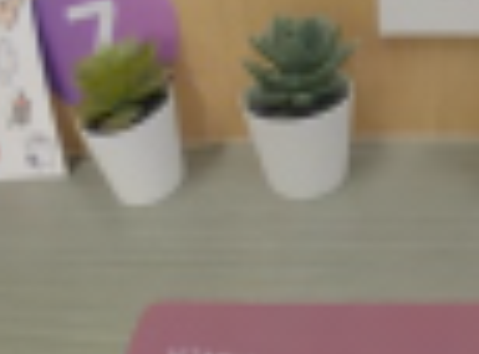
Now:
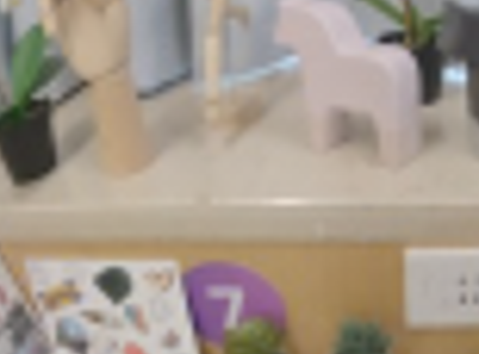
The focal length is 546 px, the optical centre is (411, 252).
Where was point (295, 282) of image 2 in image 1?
out of view
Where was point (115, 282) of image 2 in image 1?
out of view
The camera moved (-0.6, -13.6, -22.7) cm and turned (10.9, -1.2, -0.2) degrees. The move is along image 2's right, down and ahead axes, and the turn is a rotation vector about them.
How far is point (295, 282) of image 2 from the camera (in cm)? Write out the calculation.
Same point in image 1: out of view, so can't triangulate
Depth by eye ≈ 51.0 cm
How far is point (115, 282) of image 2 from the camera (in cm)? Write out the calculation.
Same point in image 1: out of view, so can't triangulate
Depth by eye ≈ 51.0 cm
